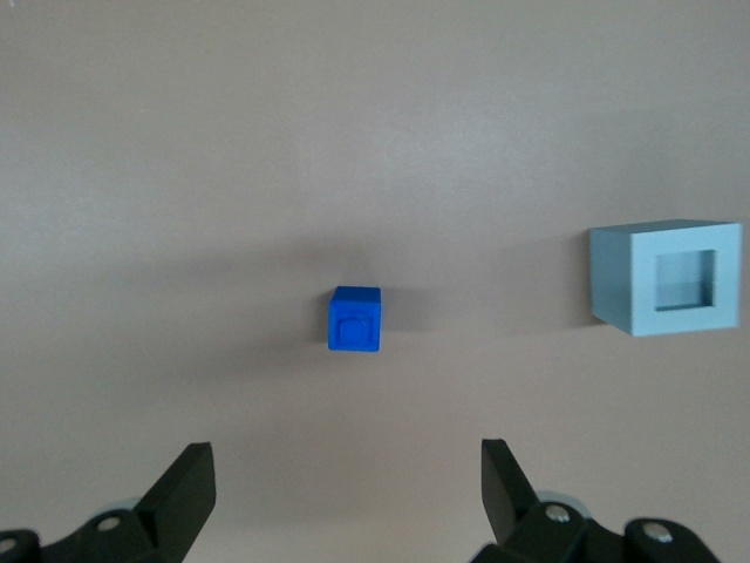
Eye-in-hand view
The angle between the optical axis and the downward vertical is 10°.
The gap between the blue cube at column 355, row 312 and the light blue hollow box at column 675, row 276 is 21 centimetres.
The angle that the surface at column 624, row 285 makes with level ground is 89°.
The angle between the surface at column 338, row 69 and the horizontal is 0°.
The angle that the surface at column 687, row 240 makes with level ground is 6°.
